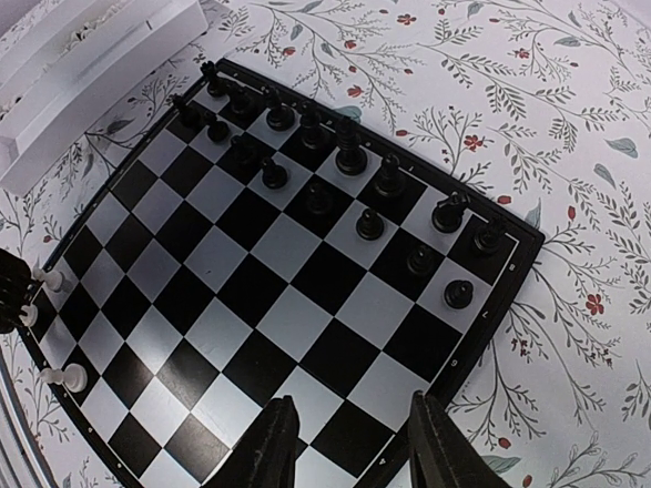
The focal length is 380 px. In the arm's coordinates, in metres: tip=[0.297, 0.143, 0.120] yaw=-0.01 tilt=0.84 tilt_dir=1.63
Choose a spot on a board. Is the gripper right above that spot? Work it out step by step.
Board: pixel (212, 300)
Spot straight below the gripper: (364, 392)
Error right in the picture ≈ -0.087 m
Error up in the picture ≈ 0.051 m
Picture right, in the arm's axes = (cos(yaw), sin(yaw)) = (cos(-0.01), sin(-0.01)) = (1.000, -0.010)
Picture up, in the arm's axes = (-sin(yaw), cos(yaw)) = (0.010, 1.000)
Move = error right · picture right + error up · picture up = -0.087 · (1.000, -0.010) + 0.051 · (0.010, 1.000) = (-0.086, 0.052) m
Goal = tip + move = (0.297, 0.143) + (-0.086, 0.052) = (0.211, 0.195) m
Length of the move = √((-0.086)² + 0.052²) = 0.100 m
Lined up (within 0.02 m)? 0.100 ≥ 0.02, so no
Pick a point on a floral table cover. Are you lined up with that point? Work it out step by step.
Floral table cover: pixel (522, 82)
Spot straight below the gripper: (364, 392)
Error right in the picture ≈ 0.138 m
Error up in the picture ≈ 0.215 m
Picture right, in the arm's axes = (cos(yaw), sin(yaw)) = (cos(-0.01), sin(-0.01)) = (1.000, -0.010)
Picture up, in the arm's axes = (-sin(yaw), cos(yaw)) = (0.010, 1.000)
Move = error right · picture right + error up · picture up = 0.138 · (1.000, -0.010) + 0.215 · (0.010, 1.000) = (0.140, 0.214) m
Goal = tip + move = (0.297, 0.143) + (0.140, 0.214) = (0.437, 0.357) m
Length of the move = √(0.140² + 0.214²) = 0.256 m
Lined up (within 0.02 m)? 0.256 ≥ 0.02, so no
